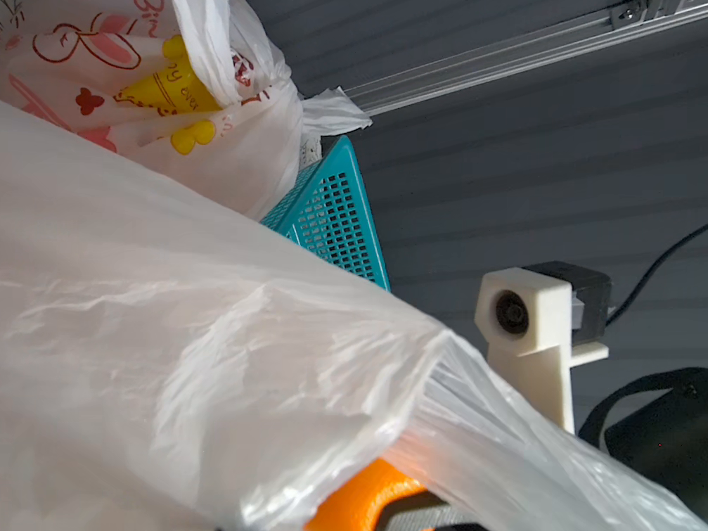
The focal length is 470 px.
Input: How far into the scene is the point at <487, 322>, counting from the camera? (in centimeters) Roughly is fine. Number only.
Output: 24
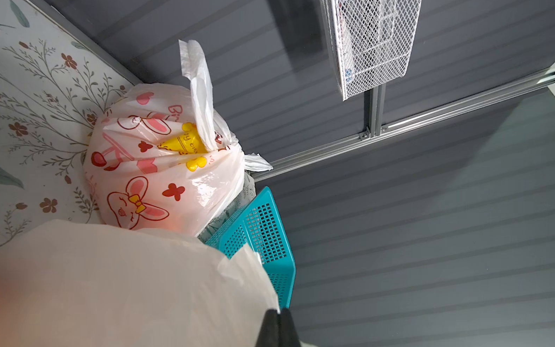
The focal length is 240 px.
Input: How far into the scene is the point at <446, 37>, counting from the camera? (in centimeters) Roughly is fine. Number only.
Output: 52
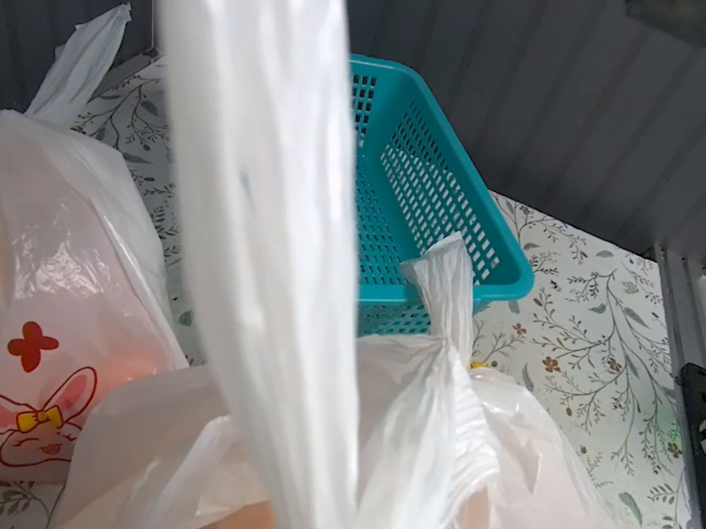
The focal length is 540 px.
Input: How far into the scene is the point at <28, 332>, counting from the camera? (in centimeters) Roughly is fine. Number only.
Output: 27
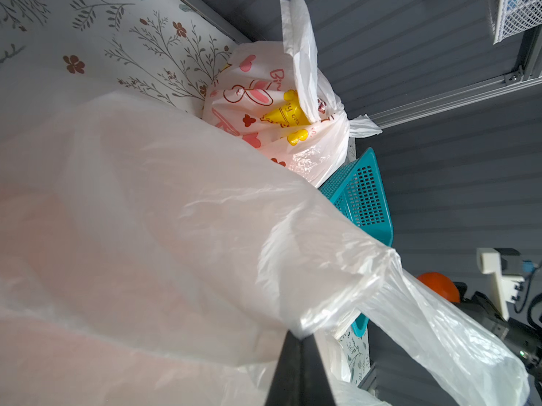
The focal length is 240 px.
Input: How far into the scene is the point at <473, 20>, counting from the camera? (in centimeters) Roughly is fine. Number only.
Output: 41
